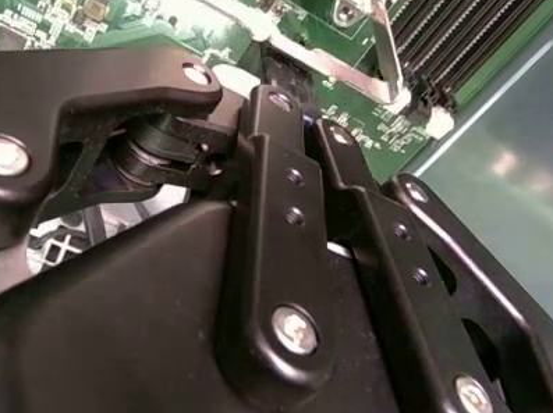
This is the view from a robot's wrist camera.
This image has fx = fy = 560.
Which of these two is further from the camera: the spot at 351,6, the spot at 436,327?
the spot at 351,6

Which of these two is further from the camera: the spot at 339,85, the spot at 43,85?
the spot at 339,85

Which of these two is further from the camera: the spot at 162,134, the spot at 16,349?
the spot at 162,134

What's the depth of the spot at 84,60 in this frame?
3.8 inches

